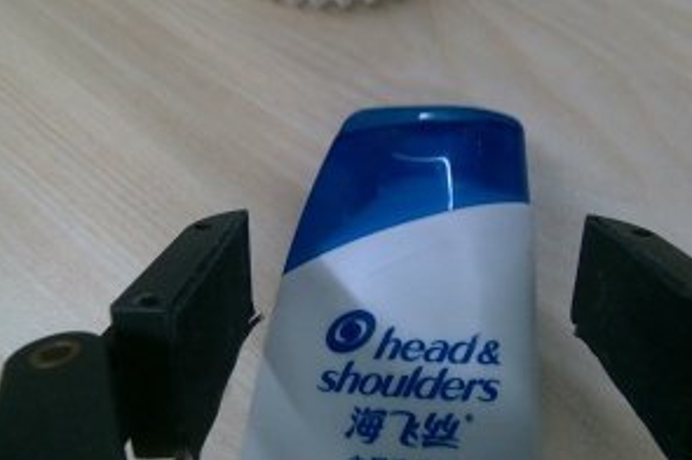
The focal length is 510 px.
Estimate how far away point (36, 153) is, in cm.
14.5
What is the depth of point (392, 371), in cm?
9.3
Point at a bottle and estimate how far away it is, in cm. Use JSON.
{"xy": [395, 390], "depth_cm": 9.2}
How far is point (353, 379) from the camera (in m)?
0.094
